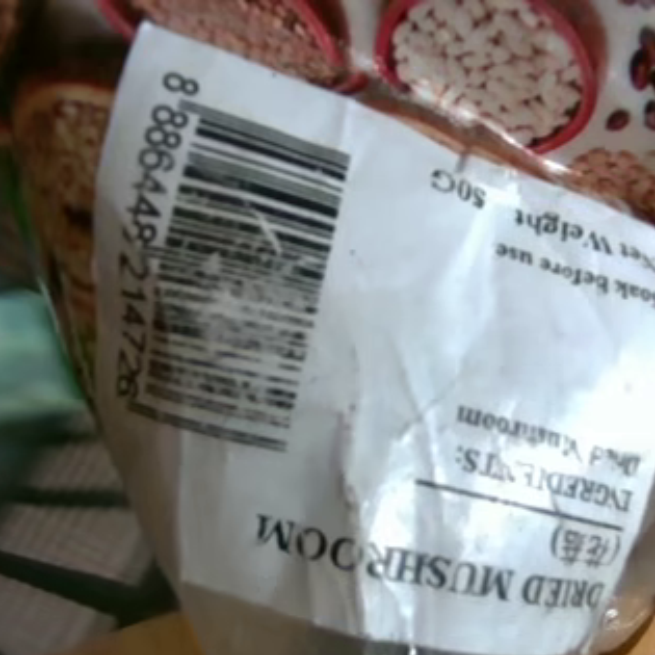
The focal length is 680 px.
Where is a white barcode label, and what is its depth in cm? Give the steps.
Location: (391, 319)
Opposite edges: (281, 610), (432, 141)
Size in the image = √((432 − 281)² + (610 − 141)²) = 493 px
Actual size ≈ 4.9 cm
Distance from the camera = focal length × actual size / size in the image = 680 × 4.9 / 493 = 6.8 cm
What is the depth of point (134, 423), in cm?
6.6
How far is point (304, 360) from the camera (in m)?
0.065
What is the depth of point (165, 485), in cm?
6.6
